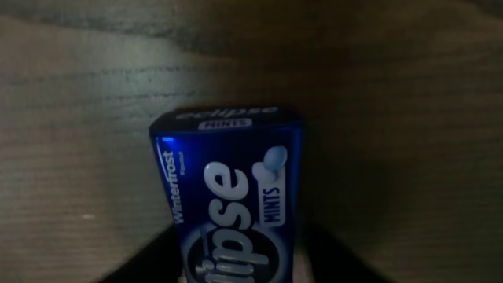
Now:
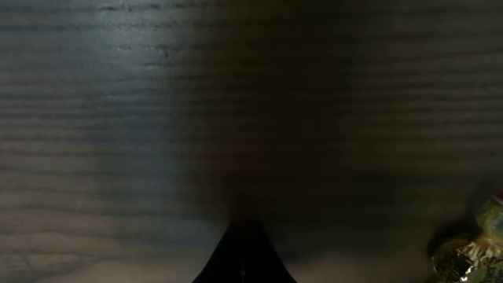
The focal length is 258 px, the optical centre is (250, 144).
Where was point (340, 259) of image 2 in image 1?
out of view
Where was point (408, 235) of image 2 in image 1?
out of view
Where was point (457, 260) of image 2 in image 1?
out of view
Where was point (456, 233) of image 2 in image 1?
out of view
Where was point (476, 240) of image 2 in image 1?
out of view
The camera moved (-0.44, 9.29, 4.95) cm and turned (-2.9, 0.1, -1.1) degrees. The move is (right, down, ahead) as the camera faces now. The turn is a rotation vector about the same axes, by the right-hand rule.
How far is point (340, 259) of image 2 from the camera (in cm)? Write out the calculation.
Match in image 1: out of view, so can't triangulate
Depth by eye: about 9.0 cm
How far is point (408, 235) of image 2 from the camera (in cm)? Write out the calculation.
Match in image 1: out of view, so can't triangulate
Depth by eye: about 8.6 cm
